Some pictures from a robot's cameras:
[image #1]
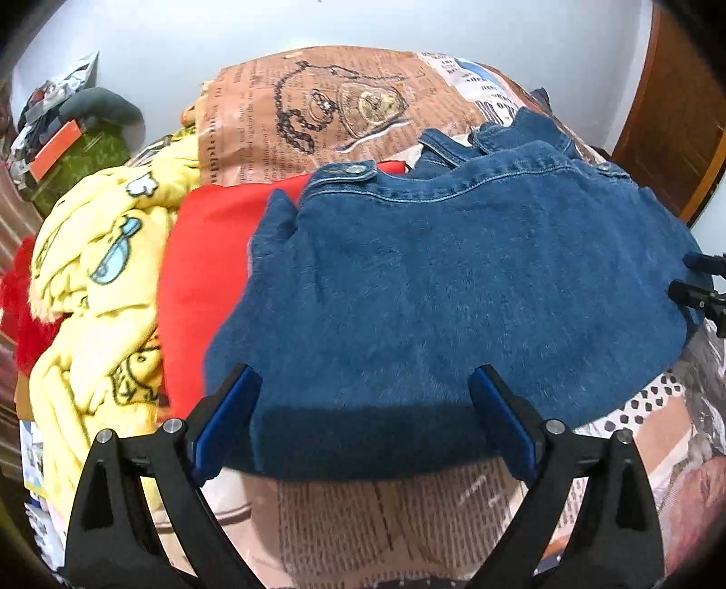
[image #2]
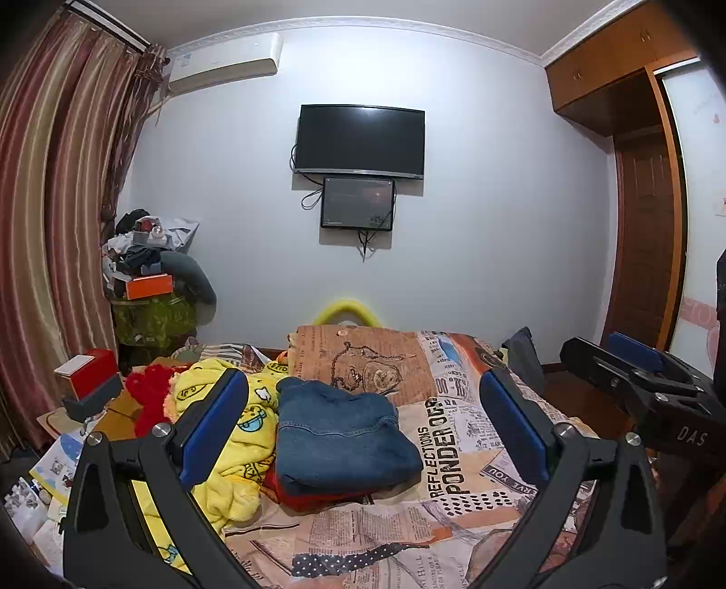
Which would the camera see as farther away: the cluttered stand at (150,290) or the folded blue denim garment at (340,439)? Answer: cluttered stand
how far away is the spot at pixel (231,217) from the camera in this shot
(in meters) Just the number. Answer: 1.520
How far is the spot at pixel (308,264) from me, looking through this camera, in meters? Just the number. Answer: 1.601
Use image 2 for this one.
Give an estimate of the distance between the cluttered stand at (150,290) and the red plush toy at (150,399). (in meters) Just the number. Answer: 0.923
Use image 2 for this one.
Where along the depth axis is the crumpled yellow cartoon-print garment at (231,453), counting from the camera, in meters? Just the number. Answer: 0.408
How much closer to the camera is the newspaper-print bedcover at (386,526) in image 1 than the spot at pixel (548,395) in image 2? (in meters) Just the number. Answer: 1.388
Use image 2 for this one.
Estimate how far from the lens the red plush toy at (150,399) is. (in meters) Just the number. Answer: 0.457
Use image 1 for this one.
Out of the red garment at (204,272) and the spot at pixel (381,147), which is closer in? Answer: red garment at (204,272)
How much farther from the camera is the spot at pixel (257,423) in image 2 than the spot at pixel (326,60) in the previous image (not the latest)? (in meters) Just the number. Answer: 0.112
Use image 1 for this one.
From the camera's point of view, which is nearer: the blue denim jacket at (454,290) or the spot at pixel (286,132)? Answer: blue denim jacket at (454,290)
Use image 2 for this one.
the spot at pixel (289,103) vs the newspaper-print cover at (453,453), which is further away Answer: spot at pixel (289,103)
